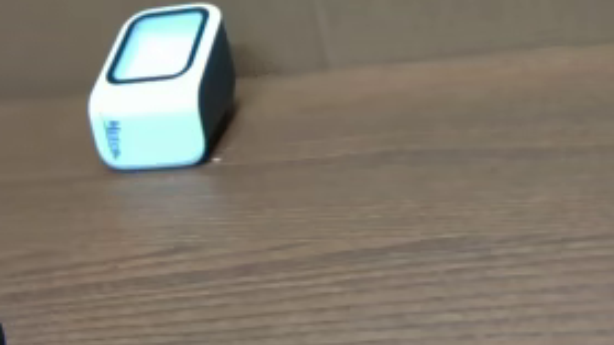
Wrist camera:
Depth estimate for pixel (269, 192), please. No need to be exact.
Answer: Approx. 49 cm
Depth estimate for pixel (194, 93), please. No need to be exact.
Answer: Approx. 52 cm
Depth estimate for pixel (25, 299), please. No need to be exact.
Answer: Approx. 45 cm
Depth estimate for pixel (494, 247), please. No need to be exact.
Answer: Approx. 39 cm
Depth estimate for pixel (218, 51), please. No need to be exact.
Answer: Approx. 57 cm
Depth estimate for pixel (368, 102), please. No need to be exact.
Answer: Approx. 58 cm
